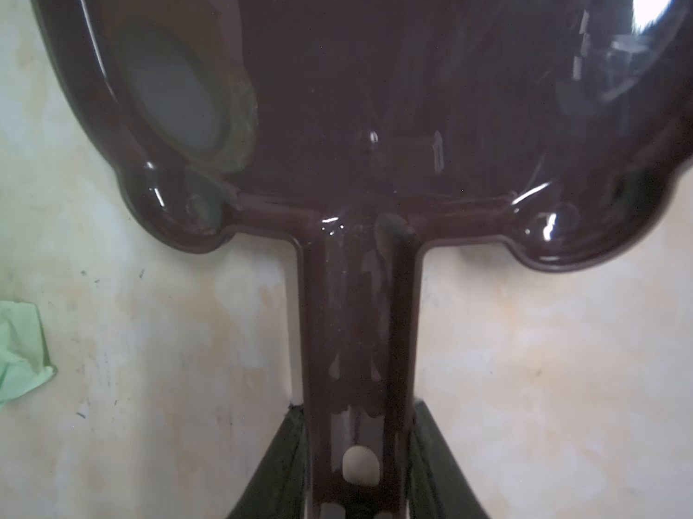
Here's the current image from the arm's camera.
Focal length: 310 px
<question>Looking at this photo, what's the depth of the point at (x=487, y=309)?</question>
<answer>Around 3.4 inches</answer>
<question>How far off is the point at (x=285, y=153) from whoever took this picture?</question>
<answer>Around 3.2 inches</answer>
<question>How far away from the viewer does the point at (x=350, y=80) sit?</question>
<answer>Around 3.0 inches</answer>
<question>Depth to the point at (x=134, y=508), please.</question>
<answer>Around 5.1 inches</answer>
